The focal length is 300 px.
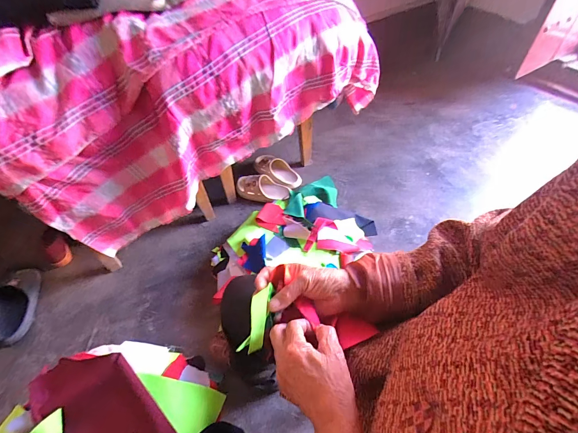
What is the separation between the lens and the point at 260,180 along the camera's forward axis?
1134 mm

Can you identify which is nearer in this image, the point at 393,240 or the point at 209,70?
the point at 209,70

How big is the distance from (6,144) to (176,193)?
0.361 metres

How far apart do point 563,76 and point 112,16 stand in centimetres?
177.2

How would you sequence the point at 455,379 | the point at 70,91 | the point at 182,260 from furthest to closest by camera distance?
the point at 182,260 > the point at 70,91 > the point at 455,379

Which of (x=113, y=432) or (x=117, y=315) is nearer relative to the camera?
(x=113, y=432)

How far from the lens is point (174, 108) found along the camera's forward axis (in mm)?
677

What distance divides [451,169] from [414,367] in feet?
3.596

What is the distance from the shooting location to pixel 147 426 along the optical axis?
1.134ft

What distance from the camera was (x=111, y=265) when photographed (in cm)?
97.9

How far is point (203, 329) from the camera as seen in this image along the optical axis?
2.841 feet

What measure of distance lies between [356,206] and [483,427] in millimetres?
926

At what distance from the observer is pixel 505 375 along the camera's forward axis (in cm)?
19.6

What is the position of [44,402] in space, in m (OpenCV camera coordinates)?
(-0.297, 0.226, 0.366)

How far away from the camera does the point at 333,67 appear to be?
80.4 cm

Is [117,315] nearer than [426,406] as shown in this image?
No

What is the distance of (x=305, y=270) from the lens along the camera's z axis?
39.9 centimetres

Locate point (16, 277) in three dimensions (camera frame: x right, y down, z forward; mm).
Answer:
(-822, 185, 904)

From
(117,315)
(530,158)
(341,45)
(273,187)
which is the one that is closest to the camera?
(341,45)

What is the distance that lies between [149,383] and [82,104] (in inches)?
23.11

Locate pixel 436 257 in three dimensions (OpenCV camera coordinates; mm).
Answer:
(183, 51, 381)

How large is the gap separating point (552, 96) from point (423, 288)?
1.530 m

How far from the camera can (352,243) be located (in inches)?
35.50
